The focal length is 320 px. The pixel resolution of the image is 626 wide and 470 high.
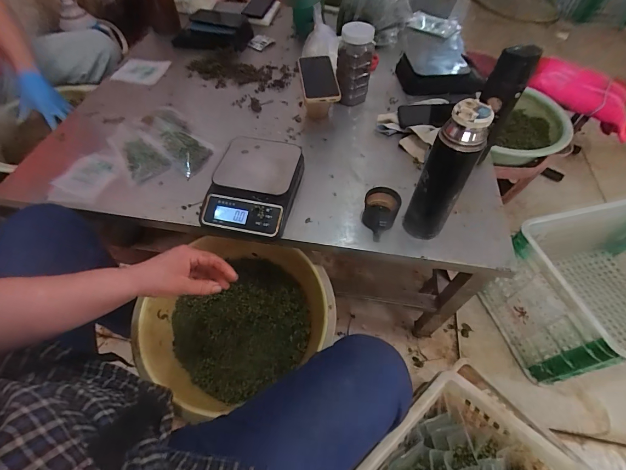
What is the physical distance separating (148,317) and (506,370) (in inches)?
36.39

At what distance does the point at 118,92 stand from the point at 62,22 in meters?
0.841

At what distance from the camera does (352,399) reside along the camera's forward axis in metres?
0.376

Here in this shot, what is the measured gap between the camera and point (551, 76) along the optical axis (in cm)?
120.8

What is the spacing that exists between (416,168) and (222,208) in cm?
41.4

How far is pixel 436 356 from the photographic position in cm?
92.2

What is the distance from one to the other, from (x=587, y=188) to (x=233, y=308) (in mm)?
1560

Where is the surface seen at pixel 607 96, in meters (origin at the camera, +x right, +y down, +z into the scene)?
(1.024, -0.483, 1.145)

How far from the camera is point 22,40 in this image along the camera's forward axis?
0.920 meters

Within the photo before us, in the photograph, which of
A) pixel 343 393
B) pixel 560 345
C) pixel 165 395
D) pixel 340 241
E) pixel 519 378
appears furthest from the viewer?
pixel 519 378

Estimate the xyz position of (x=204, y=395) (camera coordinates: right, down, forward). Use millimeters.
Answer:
(-210, 310, 605)

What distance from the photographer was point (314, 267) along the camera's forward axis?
629mm

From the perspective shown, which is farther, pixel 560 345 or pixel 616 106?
pixel 616 106

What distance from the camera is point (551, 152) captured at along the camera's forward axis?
982 mm

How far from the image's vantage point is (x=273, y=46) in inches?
40.56

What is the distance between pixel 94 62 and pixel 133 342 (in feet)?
3.415

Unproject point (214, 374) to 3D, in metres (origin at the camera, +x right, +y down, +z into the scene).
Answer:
(-0.196, 0.278, 0.622)

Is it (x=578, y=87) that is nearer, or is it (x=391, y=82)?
(x=391, y=82)

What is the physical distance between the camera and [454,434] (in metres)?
0.584

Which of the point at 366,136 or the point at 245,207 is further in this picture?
the point at 366,136

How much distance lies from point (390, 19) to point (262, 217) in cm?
91.4

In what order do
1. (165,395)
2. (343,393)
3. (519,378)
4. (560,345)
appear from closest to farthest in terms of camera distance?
(343,393) < (165,395) < (560,345) < (519,378)

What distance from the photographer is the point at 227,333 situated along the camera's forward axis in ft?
2.259
